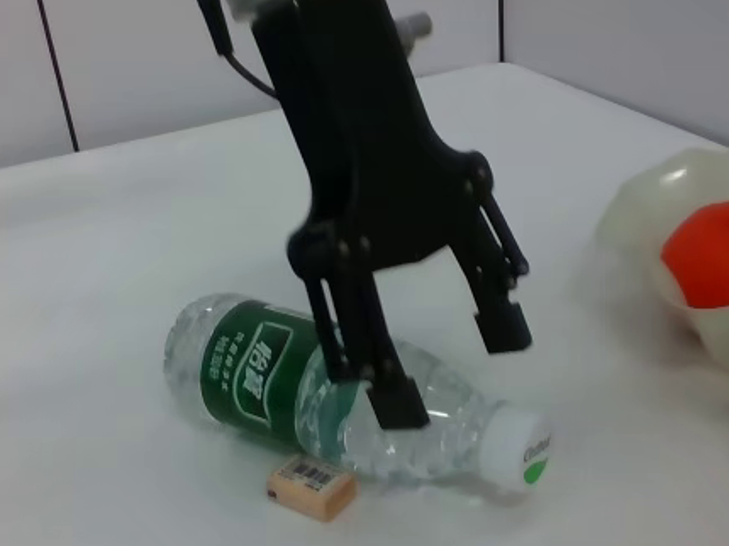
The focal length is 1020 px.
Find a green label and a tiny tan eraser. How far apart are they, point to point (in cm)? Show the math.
Green label: pixel (255, 370), depth ~ 43.8 cm
Tiny tan eraser: pixel (312, 487), depth ~ 42.0 cm
Offset in the image plane ~ 5.4 cm
Depth offset = 43.8 - 42.0 = 1.8 cm
Distance = sqrt(offset in the image plane**2 + depth offset**2) = sqrt(5.4**2 + 1.8**2) = 5.7 cm
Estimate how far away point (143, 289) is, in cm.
63.0
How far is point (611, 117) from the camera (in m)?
0.815
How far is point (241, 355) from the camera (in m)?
0.443
